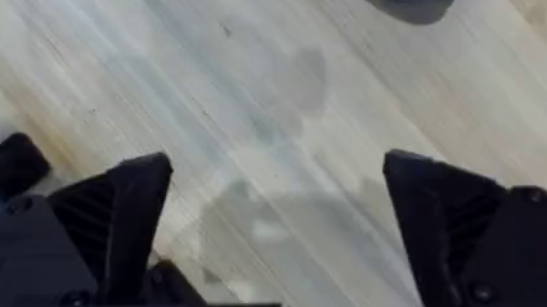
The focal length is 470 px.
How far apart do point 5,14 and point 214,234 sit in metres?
0.273

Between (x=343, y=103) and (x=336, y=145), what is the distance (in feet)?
0.126

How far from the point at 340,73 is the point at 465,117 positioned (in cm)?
11.8

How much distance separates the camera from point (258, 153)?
0.419 meters

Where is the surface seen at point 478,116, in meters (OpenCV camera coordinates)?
(0.182, -0.033, 0.417)

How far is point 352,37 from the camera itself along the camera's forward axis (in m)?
0.417

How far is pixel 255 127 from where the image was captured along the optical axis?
41.9 centimetres

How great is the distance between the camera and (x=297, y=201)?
0.419 metres

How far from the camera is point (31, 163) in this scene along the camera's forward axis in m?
0.408

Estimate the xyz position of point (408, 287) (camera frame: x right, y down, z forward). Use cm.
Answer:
(11.9, 11.8, 41.9)

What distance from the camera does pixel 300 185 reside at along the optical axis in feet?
1.374

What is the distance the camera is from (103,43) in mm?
419

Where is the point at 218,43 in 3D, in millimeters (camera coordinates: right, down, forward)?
(-50, -99, 418)

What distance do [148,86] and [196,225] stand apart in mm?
131

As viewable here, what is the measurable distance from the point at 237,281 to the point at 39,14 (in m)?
0.298

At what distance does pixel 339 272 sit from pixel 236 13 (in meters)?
0.249

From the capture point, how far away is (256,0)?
16.44 inches

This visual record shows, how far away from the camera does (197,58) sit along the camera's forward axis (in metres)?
0.418
